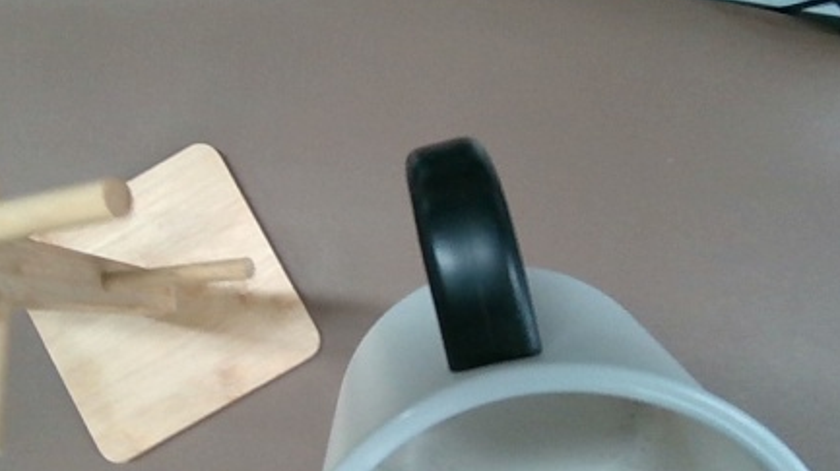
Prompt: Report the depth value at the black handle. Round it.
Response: I'd say 12 centimetres.

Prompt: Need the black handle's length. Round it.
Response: Looks like 4 centimetres.

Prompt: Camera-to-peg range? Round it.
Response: About 17 centimetres.

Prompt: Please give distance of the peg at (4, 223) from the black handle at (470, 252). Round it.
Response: Looks like 11 centimetres.

